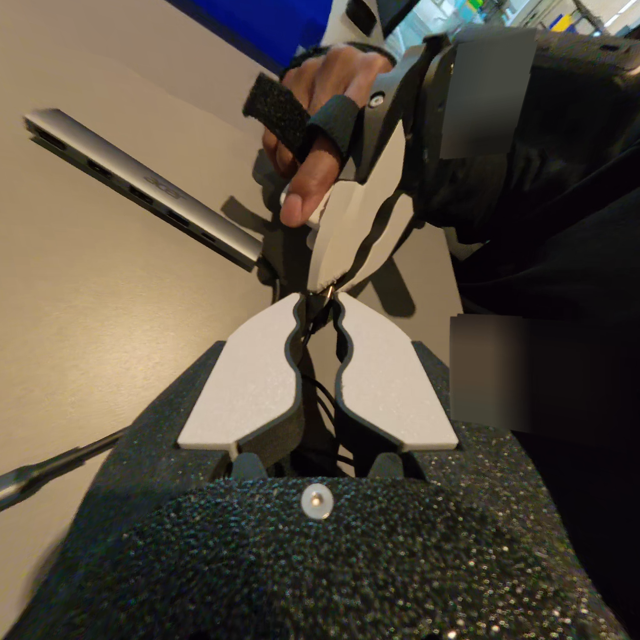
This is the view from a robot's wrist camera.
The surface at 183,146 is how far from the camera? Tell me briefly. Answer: About 186 mm.
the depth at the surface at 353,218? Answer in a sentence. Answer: The surface at 353,218 sits about 129 mm away.
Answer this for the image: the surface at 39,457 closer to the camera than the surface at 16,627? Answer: no
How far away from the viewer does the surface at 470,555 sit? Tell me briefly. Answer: 44 mm or so.
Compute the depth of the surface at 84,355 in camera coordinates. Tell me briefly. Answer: Around 119 mm.
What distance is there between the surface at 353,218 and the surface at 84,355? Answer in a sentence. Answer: I'd say 137 mm.
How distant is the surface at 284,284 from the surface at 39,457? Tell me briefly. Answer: Around 141 mm, point to point.
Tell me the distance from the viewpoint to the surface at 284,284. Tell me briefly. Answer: Estimated at 189 mm.
